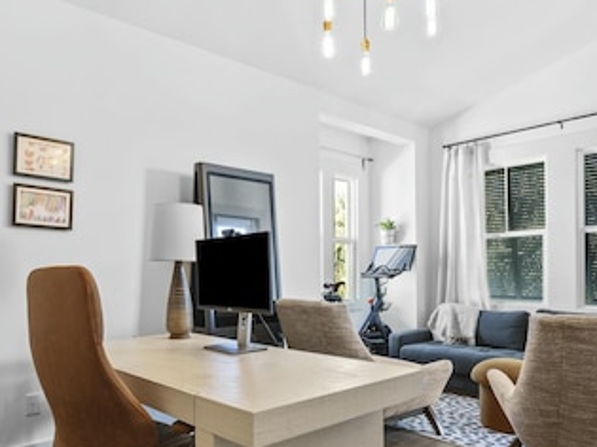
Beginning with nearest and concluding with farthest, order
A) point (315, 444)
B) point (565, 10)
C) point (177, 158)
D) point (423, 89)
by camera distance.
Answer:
point (315, 444)
point (177, 158)
point (565, 10)
point (423, 89)

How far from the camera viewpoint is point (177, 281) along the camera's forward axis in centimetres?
273

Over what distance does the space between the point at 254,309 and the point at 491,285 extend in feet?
13.1

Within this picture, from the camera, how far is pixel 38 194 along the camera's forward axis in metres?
2.89

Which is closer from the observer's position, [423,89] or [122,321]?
[122,321]

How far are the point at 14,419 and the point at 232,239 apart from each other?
1.67 metres

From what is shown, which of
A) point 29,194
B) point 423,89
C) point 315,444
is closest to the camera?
point 315,444

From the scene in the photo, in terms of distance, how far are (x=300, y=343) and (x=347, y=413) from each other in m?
1.65

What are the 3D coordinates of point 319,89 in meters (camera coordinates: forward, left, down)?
(4.74, -0.17, -1.16)

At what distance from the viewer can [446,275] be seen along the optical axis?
18.0 feet

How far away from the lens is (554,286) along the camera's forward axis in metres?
4.94

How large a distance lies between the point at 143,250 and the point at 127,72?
1.14 metres

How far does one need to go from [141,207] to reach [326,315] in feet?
4.65

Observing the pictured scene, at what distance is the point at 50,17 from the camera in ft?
10.0

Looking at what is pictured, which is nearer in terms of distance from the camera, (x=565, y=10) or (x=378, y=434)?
(x=378, y=434)

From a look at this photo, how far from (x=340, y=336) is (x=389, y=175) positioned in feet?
11.1

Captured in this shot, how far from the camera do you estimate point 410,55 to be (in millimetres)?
4474

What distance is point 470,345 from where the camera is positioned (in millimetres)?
4830

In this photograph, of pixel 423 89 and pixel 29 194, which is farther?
pixel 423 89

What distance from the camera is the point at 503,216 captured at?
540cm

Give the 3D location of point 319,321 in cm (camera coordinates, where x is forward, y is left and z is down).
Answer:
(295, -11, 57)

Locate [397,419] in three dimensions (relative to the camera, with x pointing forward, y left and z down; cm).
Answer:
(356, -69, 139)

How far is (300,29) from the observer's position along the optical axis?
388 centimetres
